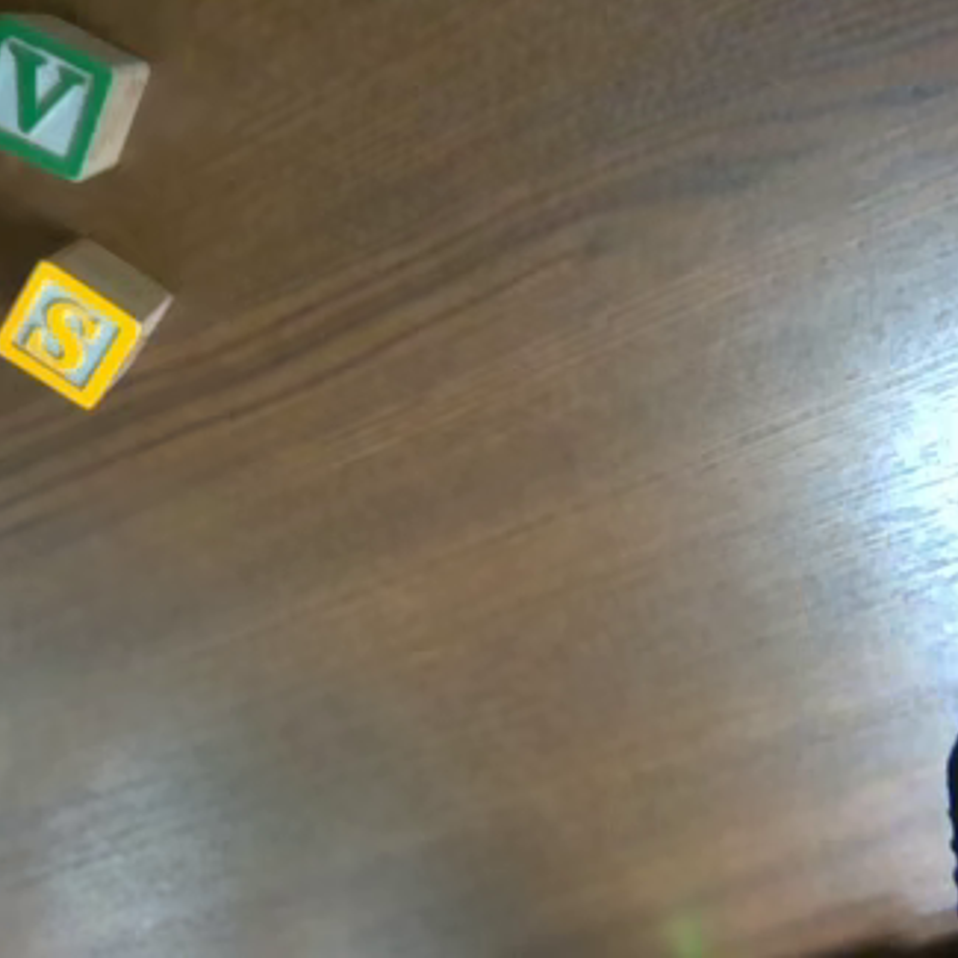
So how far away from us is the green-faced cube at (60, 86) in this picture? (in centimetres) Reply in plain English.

22.7 cm.

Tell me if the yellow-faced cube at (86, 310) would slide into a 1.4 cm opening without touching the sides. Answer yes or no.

No

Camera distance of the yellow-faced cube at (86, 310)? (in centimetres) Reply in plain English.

It's roughly 24.9 cm from the lens.

